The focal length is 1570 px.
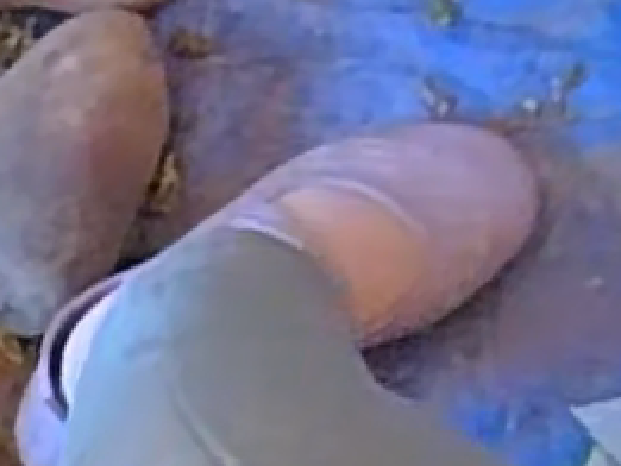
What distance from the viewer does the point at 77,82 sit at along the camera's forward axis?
0.61 m

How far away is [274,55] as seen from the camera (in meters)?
0.69

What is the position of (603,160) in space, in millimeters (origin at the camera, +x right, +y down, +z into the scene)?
(122, -31, 690)

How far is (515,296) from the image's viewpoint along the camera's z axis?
670 millimetres

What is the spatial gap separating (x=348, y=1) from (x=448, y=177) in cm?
10.7

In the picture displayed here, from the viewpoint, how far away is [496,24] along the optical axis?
2.299 ft

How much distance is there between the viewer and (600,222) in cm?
68.2

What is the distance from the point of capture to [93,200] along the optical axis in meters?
0.61

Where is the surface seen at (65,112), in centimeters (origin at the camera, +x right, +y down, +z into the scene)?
(-9.5, -4.7, 60.7)

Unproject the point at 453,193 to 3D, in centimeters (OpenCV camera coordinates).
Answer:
(5.5, -1.6, 63.4)

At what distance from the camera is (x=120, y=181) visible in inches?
24.18

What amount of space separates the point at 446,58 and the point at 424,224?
106mm

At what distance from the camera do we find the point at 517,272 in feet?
2.20

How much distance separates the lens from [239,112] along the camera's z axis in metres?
0.69
